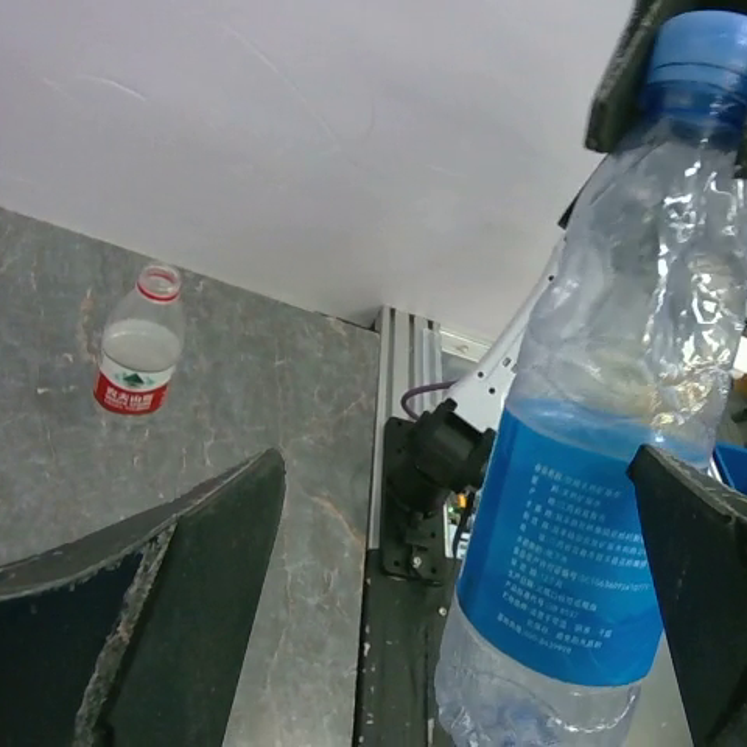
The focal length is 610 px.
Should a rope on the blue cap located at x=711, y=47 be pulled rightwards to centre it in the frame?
No

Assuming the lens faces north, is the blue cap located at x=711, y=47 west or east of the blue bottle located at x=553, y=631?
East

